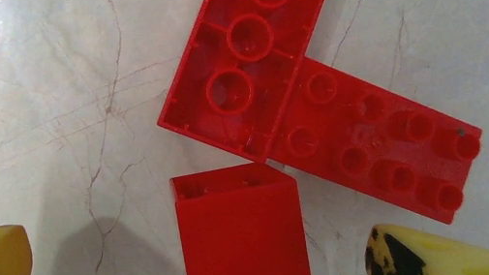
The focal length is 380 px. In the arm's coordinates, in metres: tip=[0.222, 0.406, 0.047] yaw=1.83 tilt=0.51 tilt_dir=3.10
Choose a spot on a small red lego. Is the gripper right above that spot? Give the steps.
Small red lego: pixel (244, 249)
Going straight down, the gripper lands at: (198, 244)
Offset right in the image ≈ 0.012 m
Offset up in the image ≈ -0.002 m
Image right, in the arm's axes = (cos(yaw), sin(yaw)) = (cos(1.83), sin(1.83)) = (-0.256, 0.967)
Image up, in the arm's axes = (-sin(yaw), cos(yaw)) = (-0.967, -0.256)
Move = offset right × image right + offset up × image up = 0.012 × (-0.256, 0.967) + (-0.002) × (-0.967, -0.256) = (-0.001, 0.012) m
Target = tip + move = (0.222, 0.406) + (-0.001, 0.012) = (0.221, 0.418) m
Length of the move = √((-0.001)² + 0.012²) = 0.012 m
Lined up (within 0.02 m)? 0.012 < 0.02, so yes
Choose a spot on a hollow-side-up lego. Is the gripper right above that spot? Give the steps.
Hollow-side-up lego: pixel (248, 76)
Going straight down, the gripper lands at: (198, 244)
Offset right in the image ≈ 0.015 m
Offset up in the image ≈ 0.042 m
Image right, in the arm's axes = (cos(yaw), sin(yaw)) = (cos(1.83), sin(1.83)) = (-0.256, 0.967)
Image up, in the arm's axes = (-sin(yaw), cos(yaw)) = (-0.967, -0.256)
Move = offset right × image right + offset up × image up = 0.015 × (-0.256, 0.967) + 0.042 × (-0.967, -0.256) = (-0.044, 0.004) m
Target = tip + move = (0.222, 0.406) + (-0.044, 0.004) = (0.178, 0.410) m
Length of the move = √((-0.044)² + 0.004²) = 0.044 m
Lined up (within 0.02 m)? 0.044 ≥ 0.02, so no
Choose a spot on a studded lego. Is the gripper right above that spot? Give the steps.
Studded lego: pixel (377, 147)
Going straight down, the gripper lands at: (198, 244)
Offset right in the image ≈ 0.055 m
Offset up in the image ≈ 0.022 m
Image right, in the arm's axes = (cos(yaw), sin(yaw)) = (cos(1.83), sin(1.83)) = (-0.256, 0.967)
Image up, in the arm's axes = (-sin(yaw), cos(yaw)) = (-0.967, -0.256)
Move = offset right × image right + offset up × image up = 0.055 × (-0.256, 0.967) + 0.022 × (-0.967, -0.256) = (-0.035, 0.048) m
Target = tip + move = (0.222, 0.406) + (-0.035, 0.048) = (0.187, 0.454) m
Length of the move = √((-0.035)² + 0.048²) = 0.059 m
Lined up (within 0.02 m)? 0.059 ≥ 0.02, so no
